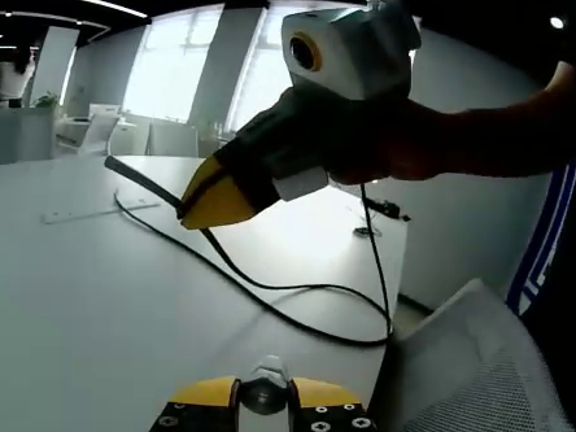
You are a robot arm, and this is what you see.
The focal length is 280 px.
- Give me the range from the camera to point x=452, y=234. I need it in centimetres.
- Point x=452, y=234 sits about 213.7 cm away.
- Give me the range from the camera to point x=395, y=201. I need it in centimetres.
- Point x=395, y=201 sits about 236.1 cm away.
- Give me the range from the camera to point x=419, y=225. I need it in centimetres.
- Point x=419, y=225 sits about 227.3 cm away.
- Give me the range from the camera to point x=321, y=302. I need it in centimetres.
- Point x=321, y=302 sits about 44.0 cm away.
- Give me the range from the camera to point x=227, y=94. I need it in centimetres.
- Point x=227, y=94 sits about 310.1 cm away.
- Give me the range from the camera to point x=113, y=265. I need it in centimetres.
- Point x=113, y=265 sits about 34.1 cm away.
